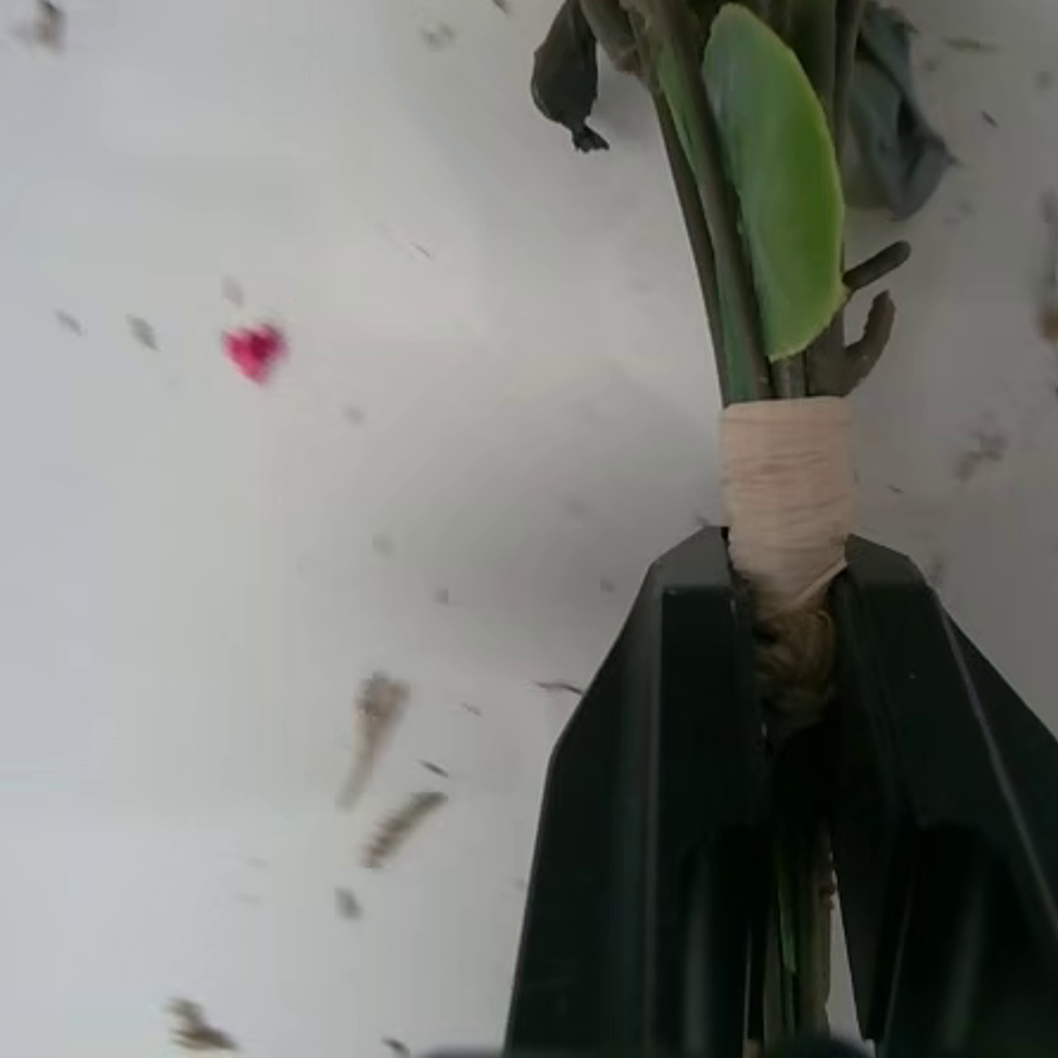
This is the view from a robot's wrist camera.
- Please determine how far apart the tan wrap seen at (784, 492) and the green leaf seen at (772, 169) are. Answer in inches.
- 1.1 inches
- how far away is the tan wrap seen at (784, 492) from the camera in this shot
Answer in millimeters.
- 83 millimeters
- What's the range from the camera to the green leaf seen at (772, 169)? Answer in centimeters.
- 8.0 centimeters
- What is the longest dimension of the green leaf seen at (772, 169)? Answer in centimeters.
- 2.9 centimeters
